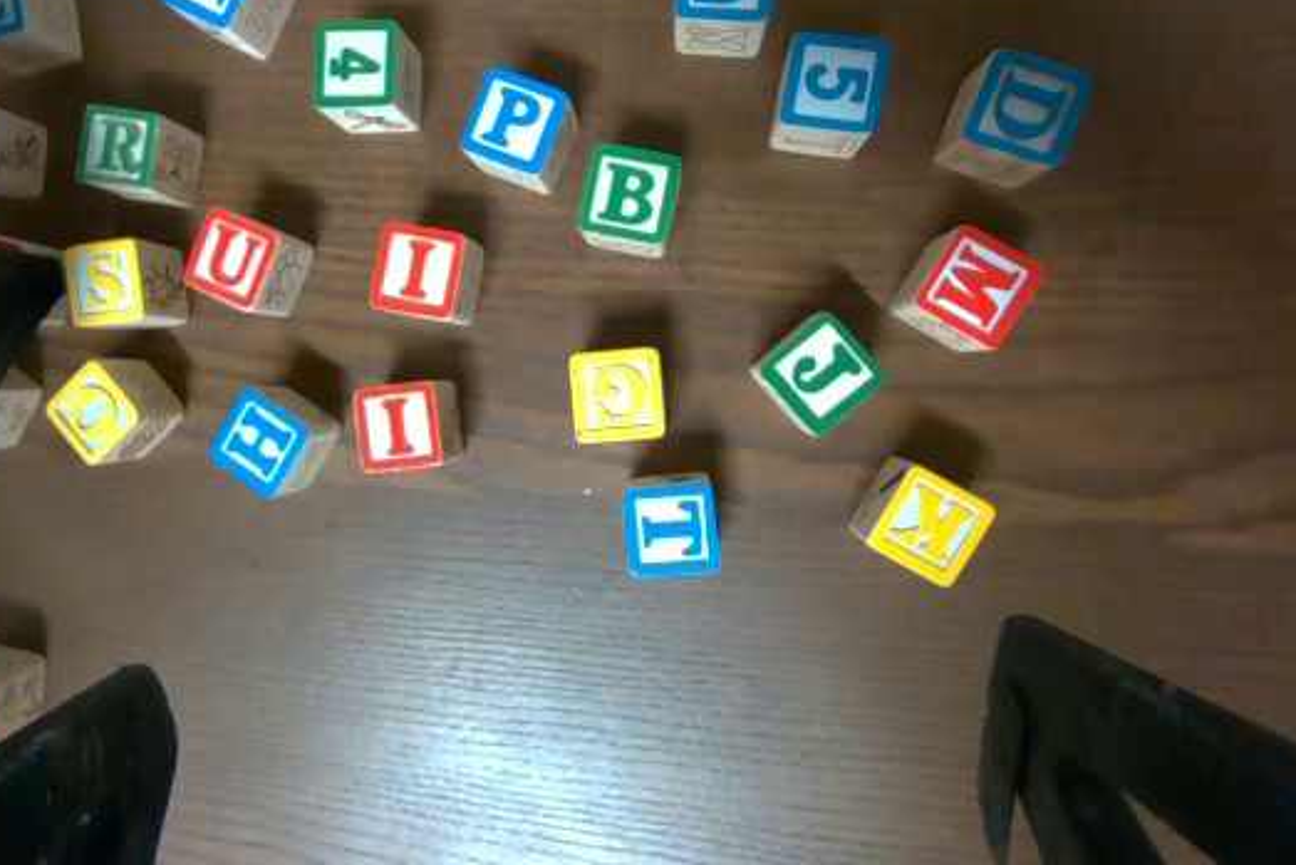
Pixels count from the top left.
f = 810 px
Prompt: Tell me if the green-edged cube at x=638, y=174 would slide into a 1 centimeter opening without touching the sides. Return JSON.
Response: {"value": false}

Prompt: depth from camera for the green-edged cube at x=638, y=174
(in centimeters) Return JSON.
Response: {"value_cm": 26.6}

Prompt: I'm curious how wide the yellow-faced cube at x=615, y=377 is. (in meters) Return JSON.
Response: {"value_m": 0.029}

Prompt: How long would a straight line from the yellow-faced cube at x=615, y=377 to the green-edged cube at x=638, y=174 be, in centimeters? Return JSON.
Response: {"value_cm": 6.8}

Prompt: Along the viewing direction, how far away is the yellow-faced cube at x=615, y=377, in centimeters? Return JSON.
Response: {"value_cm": 27.0}

